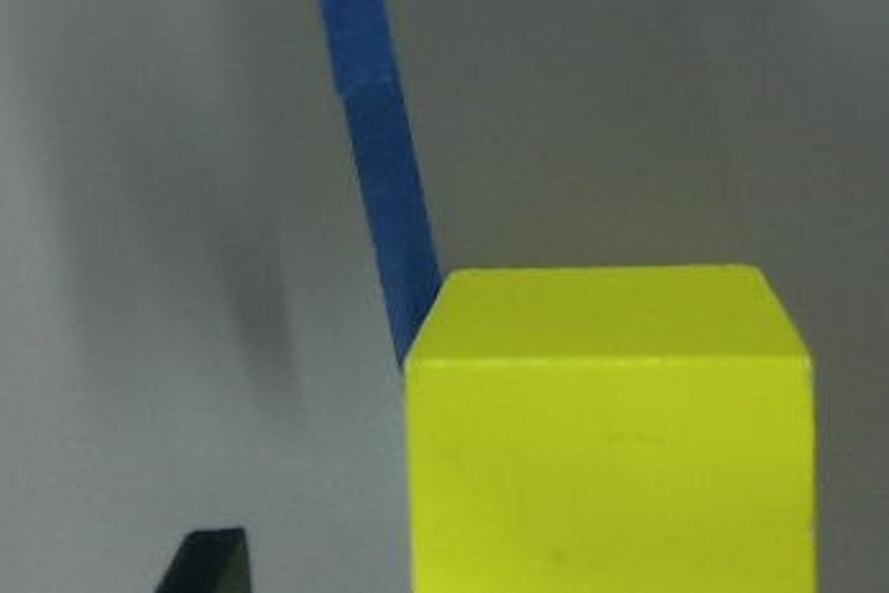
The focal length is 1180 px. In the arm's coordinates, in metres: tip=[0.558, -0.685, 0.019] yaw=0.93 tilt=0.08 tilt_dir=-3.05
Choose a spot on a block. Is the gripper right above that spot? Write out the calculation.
Block: pixel (611, 420)
Where the gripper would land: (604, 549)
Gap right in the image ≈ 0.001 m
Gap up in the image ≈ 0.024 m
Image right, in the arm's axes = (cos(yaw), sin(yaw)) = (cos(0.93), sin(0.93)) = (0.598, 0.802)
Image up, in the arm's axes = (-sin(yaw), cos(yaw)) = (-0.802, 0.598)
Move = gap right · image right + gap up · image up = 0.001 · (0.598, 0.802) + 0.024 · (-0.802, 0.598) = (-0.019, 0.015) m
Goal = tip + move = (0.558, -0.685) + (-0.019, 0.015) = (0.539, -0.670) m
Distance to move = √((-0.019)² + 0.015²) = 0.024 m
Lined up (within 0.02 m)? 0.024 ≥ 0.02, so no
